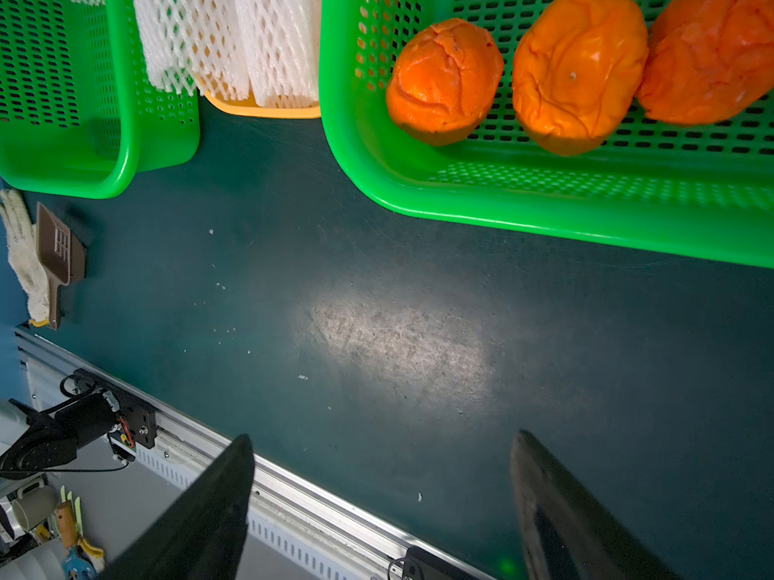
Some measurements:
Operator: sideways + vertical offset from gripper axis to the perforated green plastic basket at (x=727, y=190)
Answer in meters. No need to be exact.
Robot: right 0.19 m and up 0.05 m
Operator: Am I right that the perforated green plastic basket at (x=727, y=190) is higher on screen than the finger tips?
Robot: yes
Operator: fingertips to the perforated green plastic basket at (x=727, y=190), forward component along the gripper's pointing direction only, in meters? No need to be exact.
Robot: 0.11 m
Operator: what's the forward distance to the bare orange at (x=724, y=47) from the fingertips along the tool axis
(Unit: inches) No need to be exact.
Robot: 4 in
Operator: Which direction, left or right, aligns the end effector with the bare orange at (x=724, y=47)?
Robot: right
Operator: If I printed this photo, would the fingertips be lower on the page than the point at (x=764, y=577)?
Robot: no
